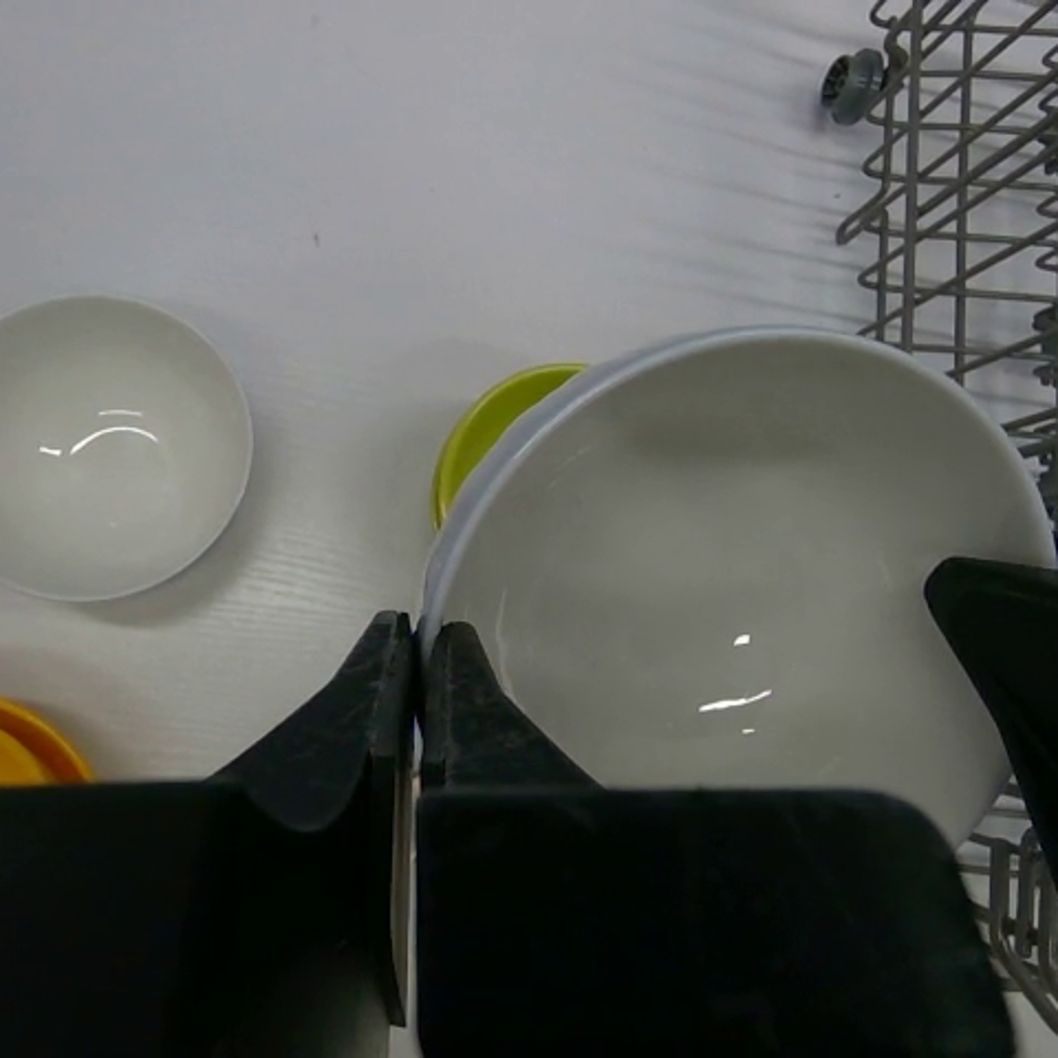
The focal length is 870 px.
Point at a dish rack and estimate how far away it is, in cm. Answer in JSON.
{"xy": [1017, 164], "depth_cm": 47.0}
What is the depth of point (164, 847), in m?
0.04
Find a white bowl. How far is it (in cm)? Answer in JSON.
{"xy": [87, 428], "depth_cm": 36.1}
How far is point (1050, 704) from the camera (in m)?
0.14
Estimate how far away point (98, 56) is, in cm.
40.2
